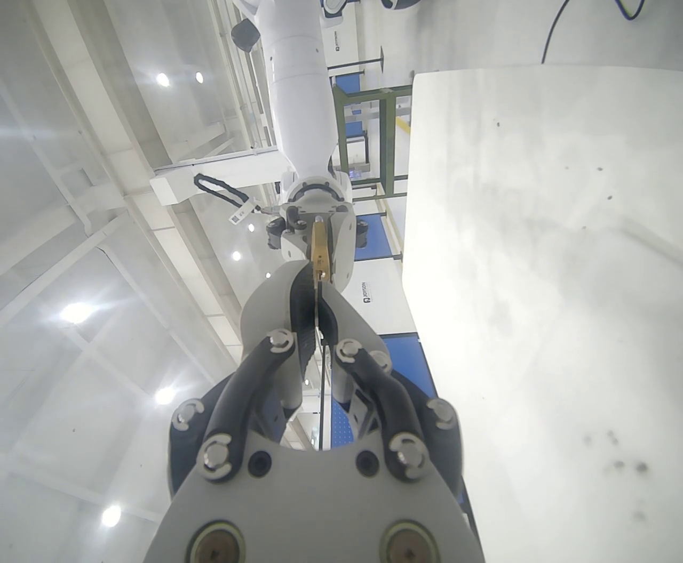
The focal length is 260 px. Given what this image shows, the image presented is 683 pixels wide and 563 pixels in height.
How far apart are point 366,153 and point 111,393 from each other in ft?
18.113

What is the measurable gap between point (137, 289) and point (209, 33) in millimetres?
4489

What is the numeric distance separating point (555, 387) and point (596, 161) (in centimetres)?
18.5

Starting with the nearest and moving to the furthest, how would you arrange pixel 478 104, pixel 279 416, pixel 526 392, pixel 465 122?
pixel 279 416
pixel 526 392
pixel 478 104
pixel 465 122

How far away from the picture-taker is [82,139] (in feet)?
9.090

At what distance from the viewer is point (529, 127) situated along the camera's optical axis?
22.1 cm

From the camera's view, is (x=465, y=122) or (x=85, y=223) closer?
(x=465, y=122)

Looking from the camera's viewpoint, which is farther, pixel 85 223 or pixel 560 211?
pixel 85 223

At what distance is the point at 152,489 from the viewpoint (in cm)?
315.5

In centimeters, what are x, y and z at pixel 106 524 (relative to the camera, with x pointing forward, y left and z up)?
(255.9, 247.1, -275.5)

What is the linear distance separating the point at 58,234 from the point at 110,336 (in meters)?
1.244

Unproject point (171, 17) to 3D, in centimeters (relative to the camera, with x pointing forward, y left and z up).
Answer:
(350.2, 231.8, 408.6)

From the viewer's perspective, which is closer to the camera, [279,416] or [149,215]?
[279,416]

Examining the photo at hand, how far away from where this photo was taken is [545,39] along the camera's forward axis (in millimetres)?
842

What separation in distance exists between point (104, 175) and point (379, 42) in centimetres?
407.7

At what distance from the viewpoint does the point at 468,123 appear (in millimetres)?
331

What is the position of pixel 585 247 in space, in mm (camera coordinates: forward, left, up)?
(177, -194, 28)

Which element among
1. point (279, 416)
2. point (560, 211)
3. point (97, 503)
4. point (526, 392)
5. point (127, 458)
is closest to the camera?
point (279, 416)

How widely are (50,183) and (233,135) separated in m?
3.419

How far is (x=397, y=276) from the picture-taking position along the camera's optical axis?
3.428m

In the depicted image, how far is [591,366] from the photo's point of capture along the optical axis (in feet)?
0.572

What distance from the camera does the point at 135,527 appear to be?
112.71 inches

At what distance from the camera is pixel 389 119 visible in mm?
1597
